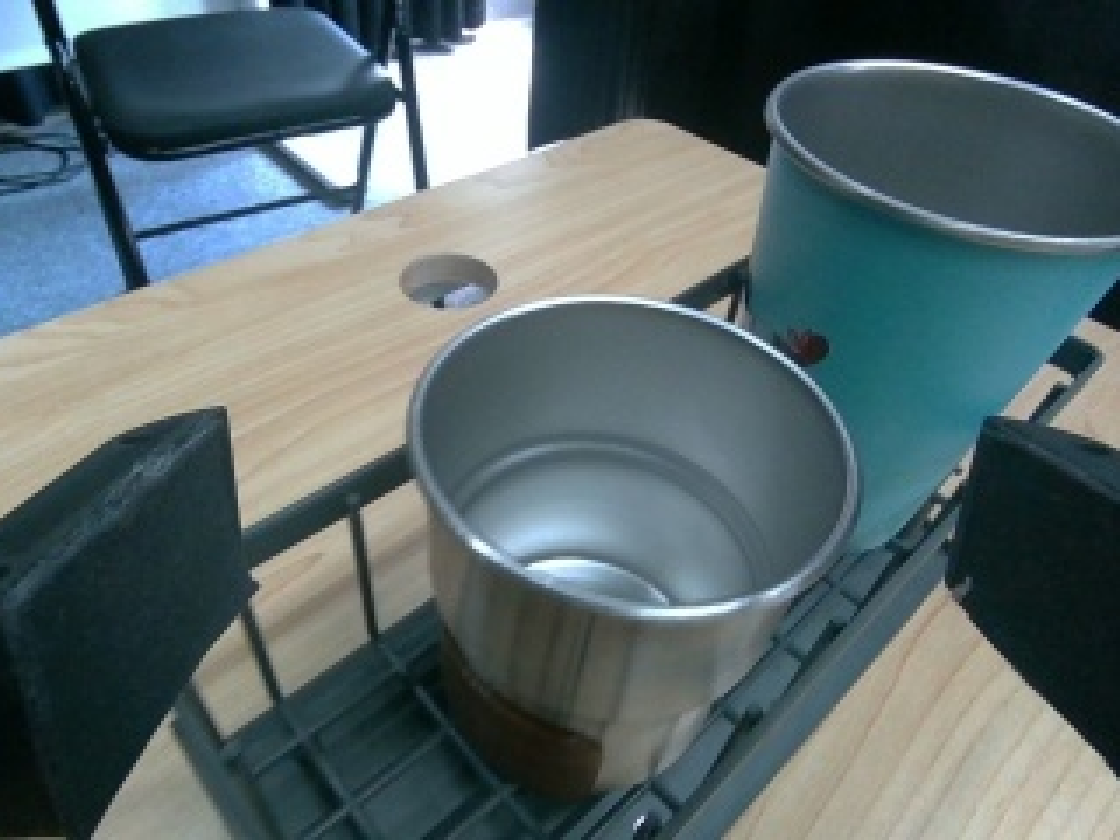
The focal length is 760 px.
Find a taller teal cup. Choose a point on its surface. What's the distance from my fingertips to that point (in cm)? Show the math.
Where the fingertips would meet: at (590, 471), depth ≈ 11.4 cm
Taller teal cup: at (971, 201), depth ≈ 19.7 cm
Ahead = object depth - fingertip depth = 19.7 - 11.4 = 8.3 cm
Right of the fingertips ≈ 10.7 cm
Down from the fingertips ≈ -6.5 cm
Total distance = √(ahead² + right² + down²) = √(8.3² + 10.7² + (-6.5)²) = 15.0 cm
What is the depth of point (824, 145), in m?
0.196
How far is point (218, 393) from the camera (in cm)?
32.1
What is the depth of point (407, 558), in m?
0.267
